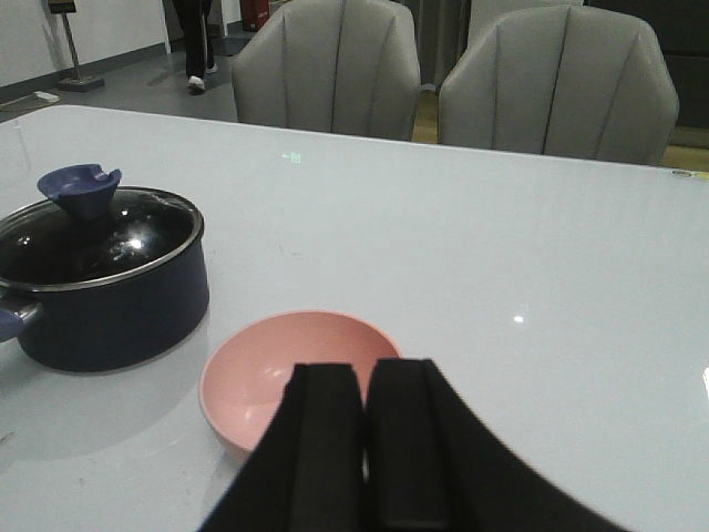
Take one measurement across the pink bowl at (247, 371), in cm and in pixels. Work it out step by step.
True span ≈ 13.3 cm
Edge pixels: (204, 411), (376, 329)
Apparent span = sqrt((376 - 204)^2 + (411 - 329)^2) = 191 px
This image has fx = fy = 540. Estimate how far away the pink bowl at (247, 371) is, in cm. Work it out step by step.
Depth = focal length * true span / apparent span = 540 * 13.3 / 191 = 37.6 cm
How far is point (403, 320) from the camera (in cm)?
49.8
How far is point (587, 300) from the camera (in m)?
0.525
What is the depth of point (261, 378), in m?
0.395
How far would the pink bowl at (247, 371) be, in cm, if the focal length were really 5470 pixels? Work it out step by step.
Depth = focal length * true span / apparent span = 5470 * 13.3 / 191 = 380.9 cm
